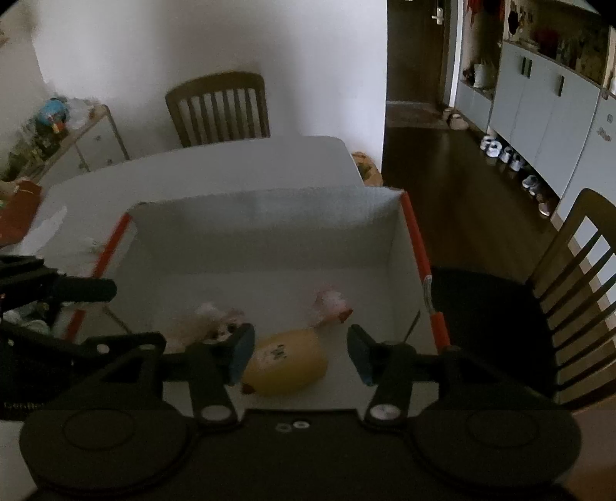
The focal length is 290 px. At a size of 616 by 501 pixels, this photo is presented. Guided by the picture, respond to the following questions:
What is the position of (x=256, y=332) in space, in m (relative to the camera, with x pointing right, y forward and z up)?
(-0.043, 0.272, -0.066)

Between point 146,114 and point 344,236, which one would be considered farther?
point 146,114

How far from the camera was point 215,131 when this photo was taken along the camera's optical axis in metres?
1.130

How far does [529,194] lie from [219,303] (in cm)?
210.7

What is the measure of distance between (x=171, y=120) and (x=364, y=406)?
1.326 metres

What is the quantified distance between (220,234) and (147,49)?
3.758 feet

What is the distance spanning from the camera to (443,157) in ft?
5.821

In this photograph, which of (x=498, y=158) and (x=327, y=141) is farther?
(x=498, y=158)

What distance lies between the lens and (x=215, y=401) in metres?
0.061

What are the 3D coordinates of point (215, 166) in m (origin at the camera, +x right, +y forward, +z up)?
(-0.154, 0.480, 0.175)

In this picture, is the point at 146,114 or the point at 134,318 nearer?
the point at 134,318

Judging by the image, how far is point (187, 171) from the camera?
48.3 centimetres

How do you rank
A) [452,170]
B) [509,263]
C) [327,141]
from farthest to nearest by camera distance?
[452,170] → [509,263] → [327,141]

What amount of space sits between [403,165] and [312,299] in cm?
171.1

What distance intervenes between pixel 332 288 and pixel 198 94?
1085mm

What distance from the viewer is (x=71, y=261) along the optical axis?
0.370 m

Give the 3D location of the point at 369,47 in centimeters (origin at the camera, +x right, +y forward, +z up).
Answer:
(26.6, 87.1, 85.0)

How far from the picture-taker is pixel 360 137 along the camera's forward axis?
3.942 ft

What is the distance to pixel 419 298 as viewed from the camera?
0.609ft

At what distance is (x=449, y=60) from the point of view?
1.911 metres

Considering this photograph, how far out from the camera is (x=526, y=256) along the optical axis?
46.55 inches

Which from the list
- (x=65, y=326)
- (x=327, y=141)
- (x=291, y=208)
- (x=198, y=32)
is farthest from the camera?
(x=198, y=32)

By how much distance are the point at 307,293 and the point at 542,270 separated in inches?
27.10
